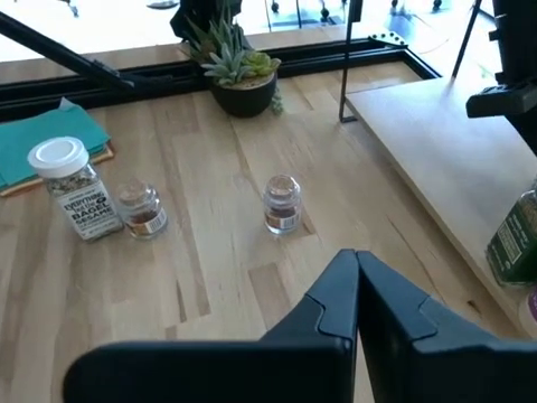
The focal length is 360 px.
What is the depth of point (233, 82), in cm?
49.7
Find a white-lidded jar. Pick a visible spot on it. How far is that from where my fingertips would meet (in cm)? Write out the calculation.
Where the fingertips would meet: pixel (357, 263), depth ≈ 10.9 cm
White-lidded jar: pixel (58, 158), depth ≈ 31.9 cm
Ahead = object depth - fingertip depth = 31.9 - 10.9 = 21.0 cm
Right of the fingertips ≈ -24.6 cm
Down from the fingertips ≈ -5.8 cm
Straight-line distance = √(ahead² + right² + down²) = √(21.0² + (-24.6)² + (-5.8)²) = 32.9 cm
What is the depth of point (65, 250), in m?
0.38
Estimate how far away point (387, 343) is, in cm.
7.0
